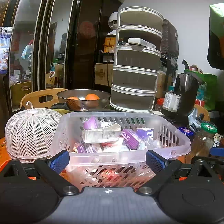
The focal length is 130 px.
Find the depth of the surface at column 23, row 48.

About 180.4 cm from the camera.

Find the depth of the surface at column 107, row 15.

About 121.1 cm from the camera.

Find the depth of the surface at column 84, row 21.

About 104.9 cm from the camera.

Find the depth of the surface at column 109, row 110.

About 54.2 cm from the camera.

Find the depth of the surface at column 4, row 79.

About 66.2 cm from the camera.

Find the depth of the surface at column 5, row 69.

About 60.9 cm from the camera.

